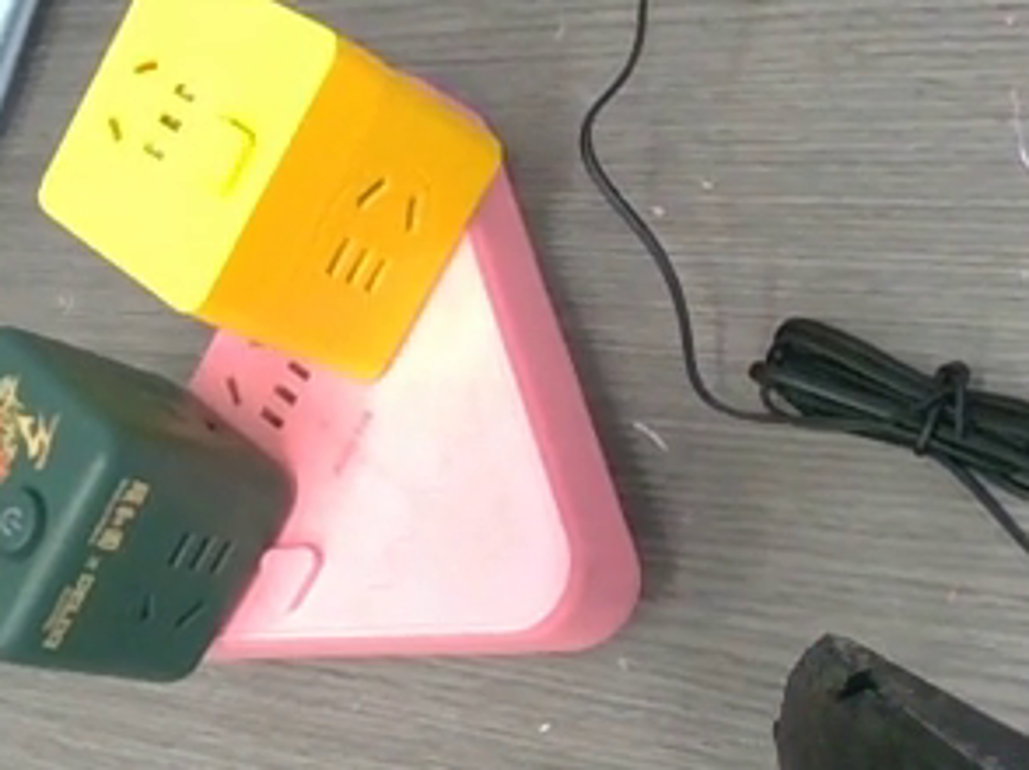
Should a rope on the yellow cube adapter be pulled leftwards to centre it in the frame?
No
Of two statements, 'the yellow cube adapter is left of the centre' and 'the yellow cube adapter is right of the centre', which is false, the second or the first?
The second
